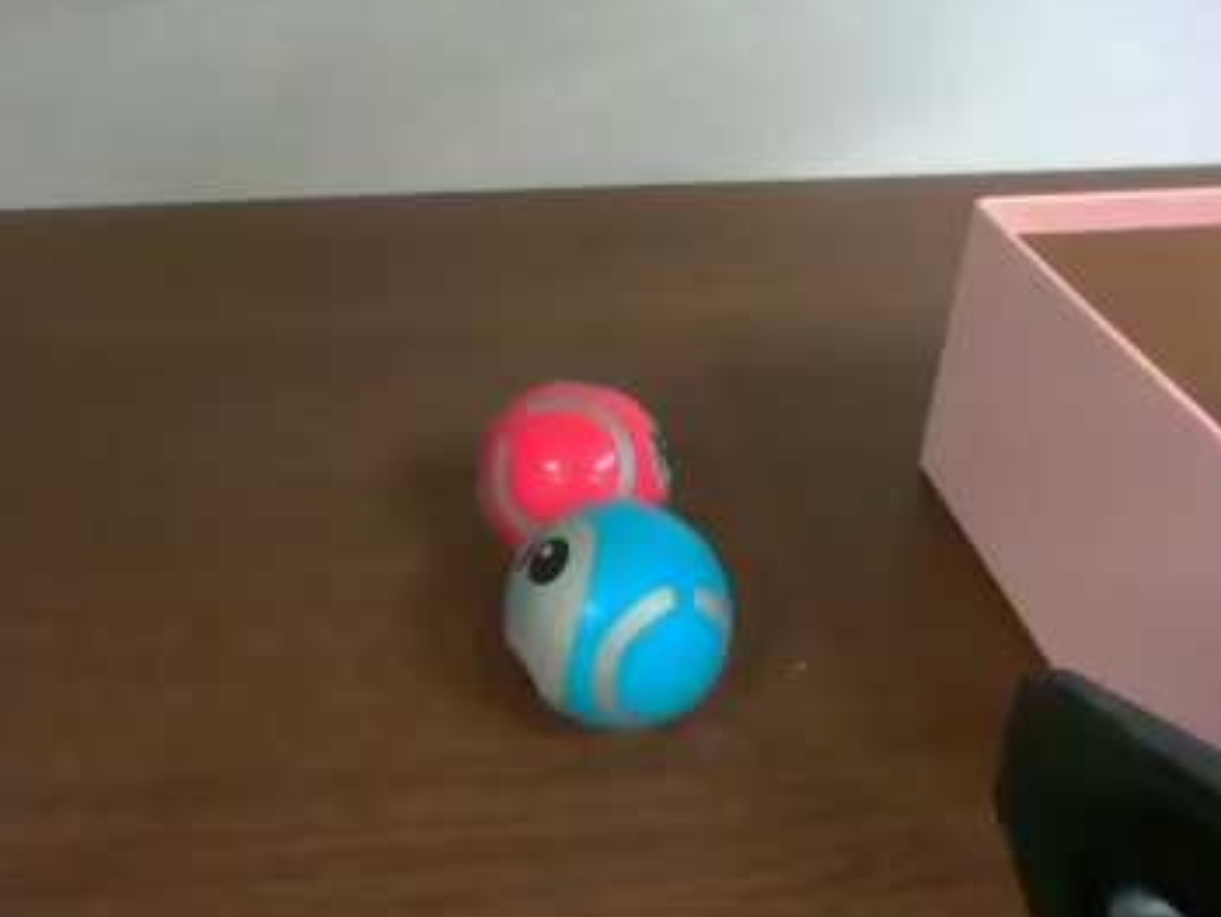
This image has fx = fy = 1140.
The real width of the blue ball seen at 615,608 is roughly 6 centimetres.
